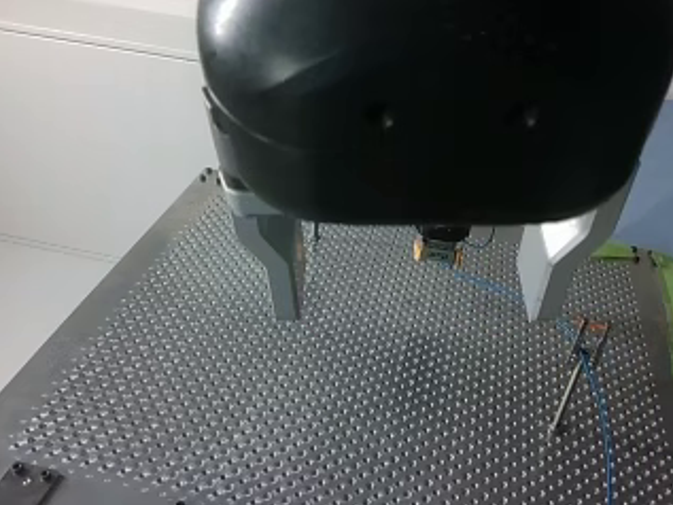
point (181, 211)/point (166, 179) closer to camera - point (181, 211)
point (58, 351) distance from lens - 80.7 centimeters
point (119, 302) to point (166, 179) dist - 99.6 centimeters
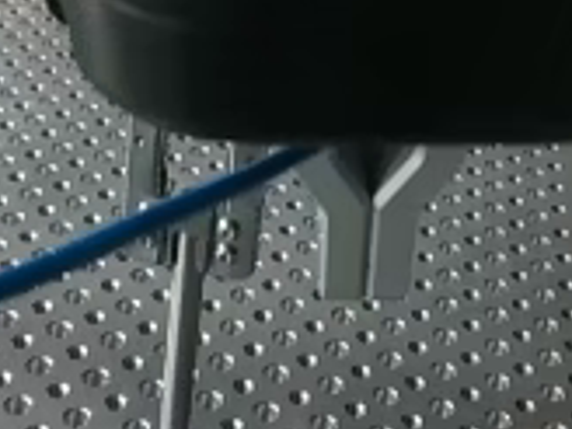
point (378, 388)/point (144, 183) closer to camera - point (144, 183)
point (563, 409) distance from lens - 38.0 centimeters
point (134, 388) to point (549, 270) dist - 19.2 centimeters
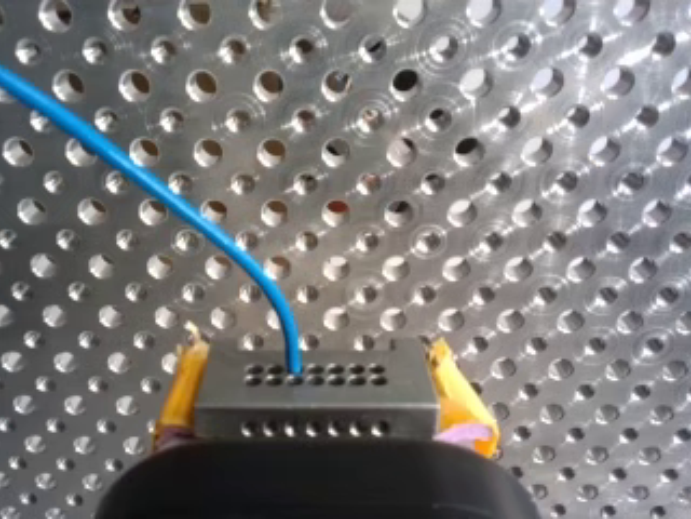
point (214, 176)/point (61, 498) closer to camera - point (214, 176)
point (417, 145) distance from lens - 20.1 centimeters
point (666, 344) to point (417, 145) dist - 11.5 centimeters
